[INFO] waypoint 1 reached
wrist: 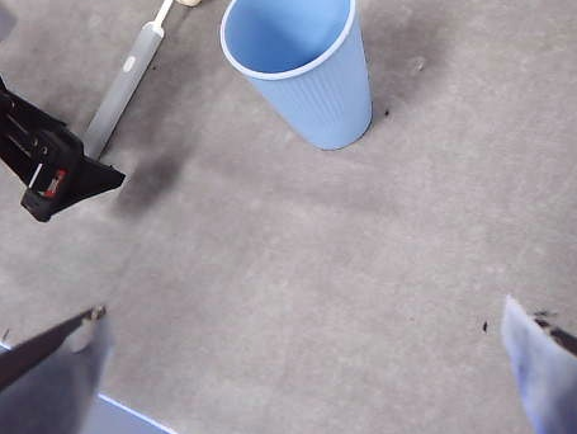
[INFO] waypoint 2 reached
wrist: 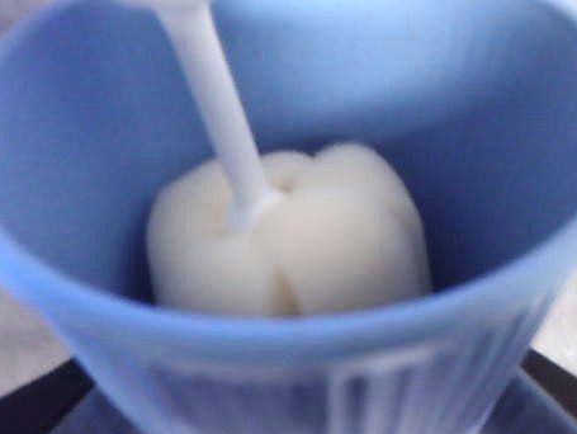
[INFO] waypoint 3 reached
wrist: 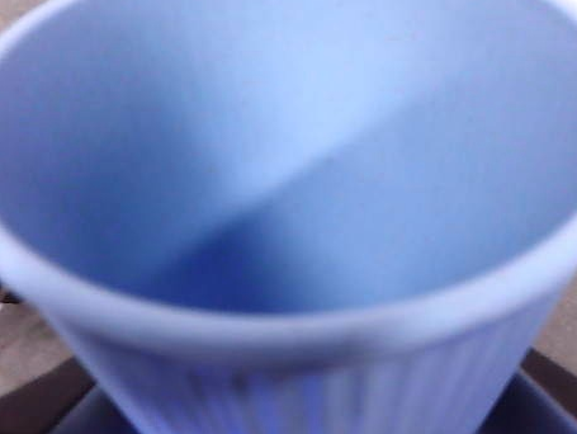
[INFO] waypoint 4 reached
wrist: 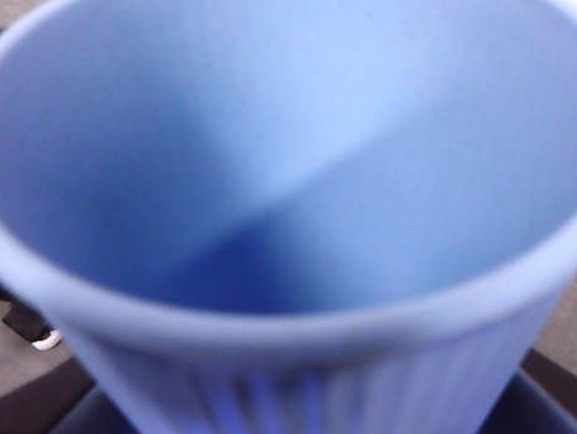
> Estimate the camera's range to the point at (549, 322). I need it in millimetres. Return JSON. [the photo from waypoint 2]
{"value_mm": 363}
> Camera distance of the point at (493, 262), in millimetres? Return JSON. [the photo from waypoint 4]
{"value_mm": 97}
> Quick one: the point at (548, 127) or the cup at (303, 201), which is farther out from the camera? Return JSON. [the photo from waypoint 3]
{"value": "cup at (303, 201)"}
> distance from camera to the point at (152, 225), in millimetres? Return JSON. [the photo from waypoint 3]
{"value_mm": 111}
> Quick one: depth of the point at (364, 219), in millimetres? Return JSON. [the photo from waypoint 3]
{"value_mm": 125}
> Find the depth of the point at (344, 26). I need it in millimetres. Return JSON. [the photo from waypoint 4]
{"value_mm": 103}
